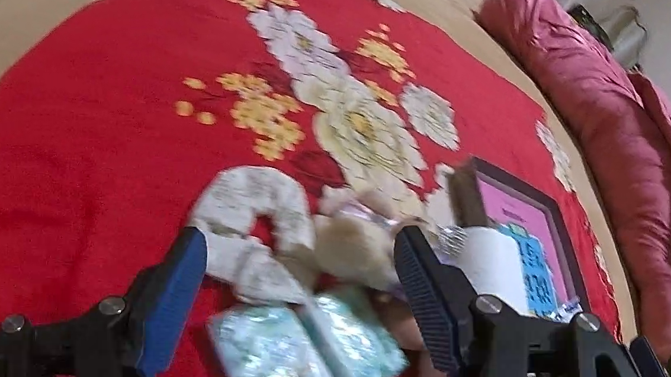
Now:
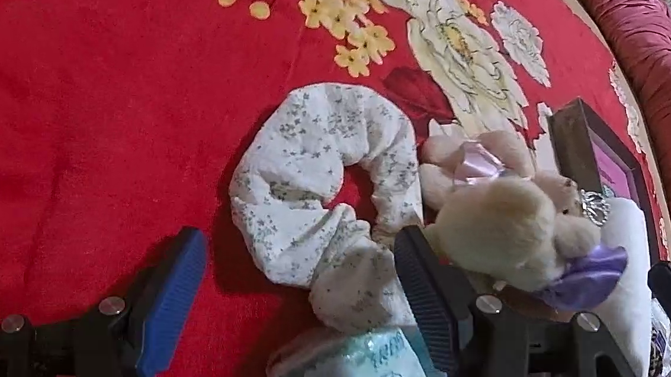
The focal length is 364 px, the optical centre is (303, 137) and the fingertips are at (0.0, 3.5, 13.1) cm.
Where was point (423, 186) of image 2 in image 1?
[316, 227]
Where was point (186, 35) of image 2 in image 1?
[158, 134]
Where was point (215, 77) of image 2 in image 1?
[177, 163]
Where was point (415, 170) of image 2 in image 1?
[304, 217]
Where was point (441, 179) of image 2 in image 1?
[326, 223]
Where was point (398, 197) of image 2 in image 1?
[288, 233]
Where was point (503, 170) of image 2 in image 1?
[373, 216]
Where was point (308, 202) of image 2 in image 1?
[230, 234]
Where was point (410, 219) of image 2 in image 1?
[296, 246]
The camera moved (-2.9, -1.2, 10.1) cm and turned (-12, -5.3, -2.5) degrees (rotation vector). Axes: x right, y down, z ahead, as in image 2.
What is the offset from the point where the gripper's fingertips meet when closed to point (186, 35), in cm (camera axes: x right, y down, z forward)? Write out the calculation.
Match in image 1: (158, 134)
Lens distortion: too large to triangulate
Depth: about 16.4 cm
Right of the camera: about -5.6 cm
Down from the camera: about -4.9 cm
From the fingertips = (right, down, depth) - fingertips = (-5.6, -4.9, 16.4) - (0.0, 3.5, 13.1) = (-5.6, -8.4, 3.3) cm
Is that point where the fingertips would close? no
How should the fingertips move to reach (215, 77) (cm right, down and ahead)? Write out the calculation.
Match in image 1: (177, 163)
Lens distortion: small
Corrected for the turn = (177, 163) rotated by (12, 5.3, 2.5) degrees = (214, 82)
Disparity in y = 82 - 77 = 5 px, too small to triangulate
Depth: about 16.1 cm
Right of the camera = (x - centre x) * depth / focal length = (215 - 303) * 16.1 / 364 = -3.9 cm
Down from the camera = (y - centre y) * depth / focal length = (77 - 137) * 16.1 / 364 = -2.7 cm
From the fingertips = (right, down, depth) - fingertips = (-3.9, -2.7, 16.1) - (0.0, 3.5, 13.1) = (-3.9, -6.2, 3.0) cm
Is that point where the fingertips would close? no
